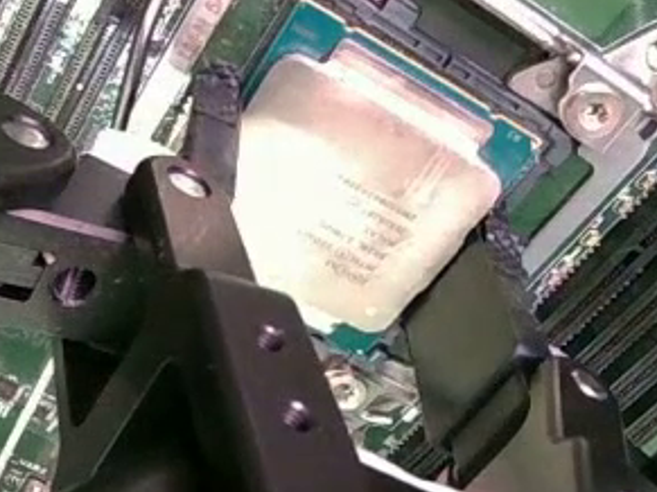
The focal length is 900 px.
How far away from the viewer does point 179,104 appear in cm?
14.7

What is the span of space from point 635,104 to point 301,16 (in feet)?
0.17

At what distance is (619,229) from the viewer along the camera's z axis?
0.16 metres

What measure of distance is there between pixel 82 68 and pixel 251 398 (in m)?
0.09

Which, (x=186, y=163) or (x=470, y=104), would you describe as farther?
(x=470, y=104)

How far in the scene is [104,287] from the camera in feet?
0.34

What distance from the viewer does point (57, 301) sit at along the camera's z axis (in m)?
0.10

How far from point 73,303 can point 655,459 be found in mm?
76

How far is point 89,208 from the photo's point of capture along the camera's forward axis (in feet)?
0.34

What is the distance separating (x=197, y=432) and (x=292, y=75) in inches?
2.82

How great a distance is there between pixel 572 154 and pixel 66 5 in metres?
0.09

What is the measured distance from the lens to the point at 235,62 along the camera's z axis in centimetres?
14.3

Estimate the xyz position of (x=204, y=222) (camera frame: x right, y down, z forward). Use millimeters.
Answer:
(-15, -3, 104)

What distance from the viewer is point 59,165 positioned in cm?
10.2

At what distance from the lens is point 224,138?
12.8 centimetres

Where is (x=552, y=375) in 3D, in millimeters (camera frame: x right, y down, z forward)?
(30, 17, 121)

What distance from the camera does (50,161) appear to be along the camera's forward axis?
0.331ft

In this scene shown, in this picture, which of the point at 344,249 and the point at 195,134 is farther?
the point at 344,249

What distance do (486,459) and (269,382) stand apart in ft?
0.18

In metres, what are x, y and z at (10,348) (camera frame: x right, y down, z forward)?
(-0.065, 0.021, 0.178)

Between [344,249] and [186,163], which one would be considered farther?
[344,249]
